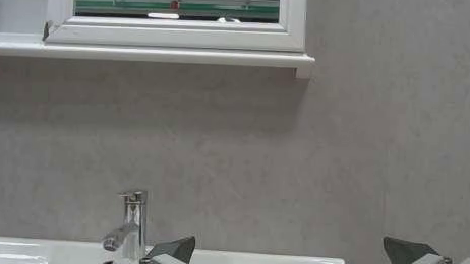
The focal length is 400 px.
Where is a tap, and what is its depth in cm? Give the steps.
Position in the image: (129, 237)
Edges: (122, 251), (145, 190)
Apparent size = √((145 - 122)² + (251 - 190)²) = 65 px
Physical size ≈ 11.9 cm
Depth = focal length · physical size / apparent size = 400 · 11.9 / 65 = 73.2 cm
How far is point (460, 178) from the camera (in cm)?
78.1
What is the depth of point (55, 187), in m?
0.810
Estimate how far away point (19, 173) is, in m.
0.813
